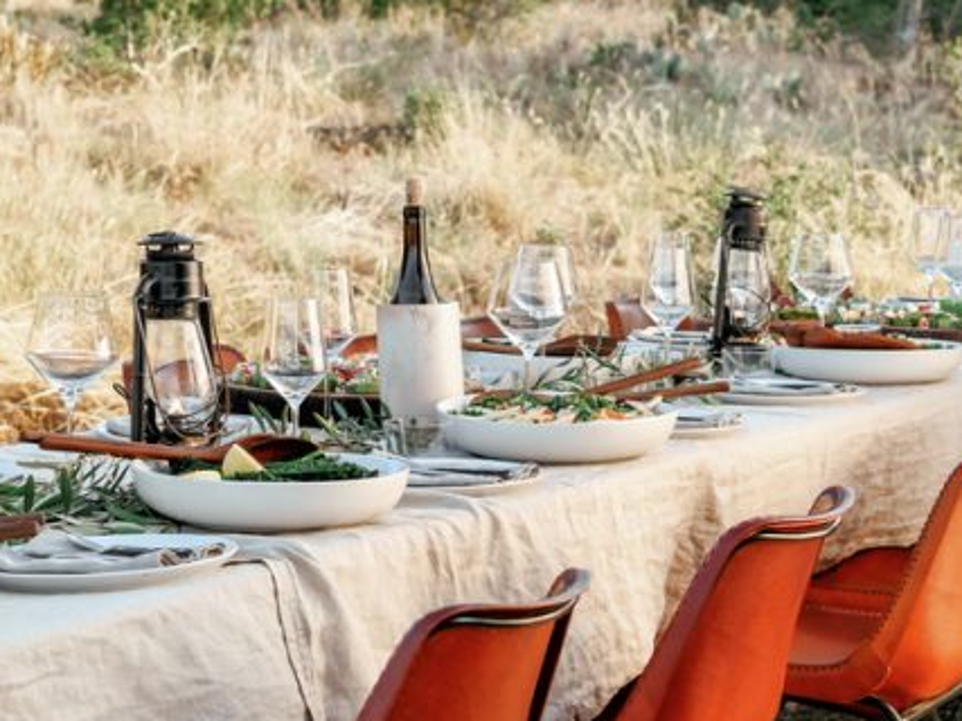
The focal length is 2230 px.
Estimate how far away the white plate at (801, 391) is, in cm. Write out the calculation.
Edge pixels: (725, 391), (861, 391)
Real size ≈ 24.9 cm
Apparent size = 861 - 725 = 136 px
Depth = focal length × real size / apparent size = 2230 × 24.9 / 136 = 408.3 cm
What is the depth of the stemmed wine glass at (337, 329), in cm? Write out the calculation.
Edge pixels: (322, 265), (330, 411)
Real size ≈ 22.6 cm
Apparent size = √((330 - 322)² + (411 - 265)²) = 146 px
Depth = focal length × real size / apparent size = 2230 × 22.6 / 146 = 345.2 cm
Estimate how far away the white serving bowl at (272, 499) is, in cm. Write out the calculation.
Edge pixels: (135, 494), (408, 480)
Real size ≈ 33.1 cm
Apparent size = √((408 - 135)² + (494 - 480)²) = 273 px
Depth = focal length × real size / apparent size = 2230 × 33.1 / 273 = 270.4 cm
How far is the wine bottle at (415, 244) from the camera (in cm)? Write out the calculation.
Edge pixels: (406, 183), (424, 306)
Real size ≈ 19.1 cm
Apparent size = √((424 - 406)² + (306 - 183)²) = 124 px
Depth = focal length × real size / apparent size = 2230 × 19.1 / 124 = 343.5 cm
